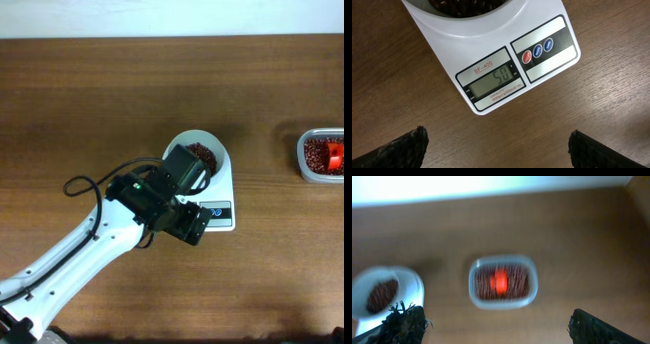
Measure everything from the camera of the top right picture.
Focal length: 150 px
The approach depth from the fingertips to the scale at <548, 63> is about one hundred five millimetres.
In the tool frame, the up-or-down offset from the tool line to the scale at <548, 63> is fourteen millimetres up.
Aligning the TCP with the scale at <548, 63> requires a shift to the right.
